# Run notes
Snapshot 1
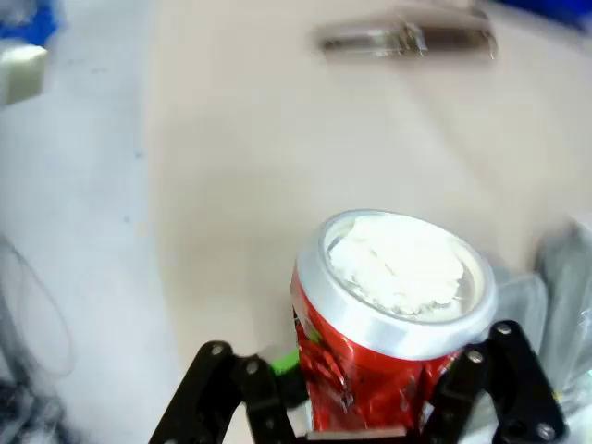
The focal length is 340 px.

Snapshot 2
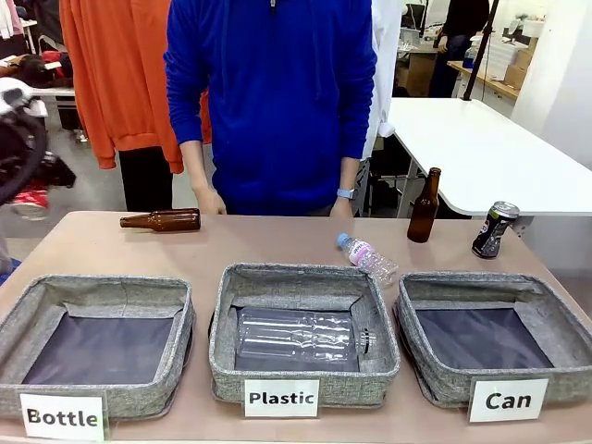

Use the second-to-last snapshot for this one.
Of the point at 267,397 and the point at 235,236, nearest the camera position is the point at 267,397.
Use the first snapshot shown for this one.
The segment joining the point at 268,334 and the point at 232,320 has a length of 4.3 cm.
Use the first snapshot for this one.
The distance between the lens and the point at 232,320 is 35.4 cm.
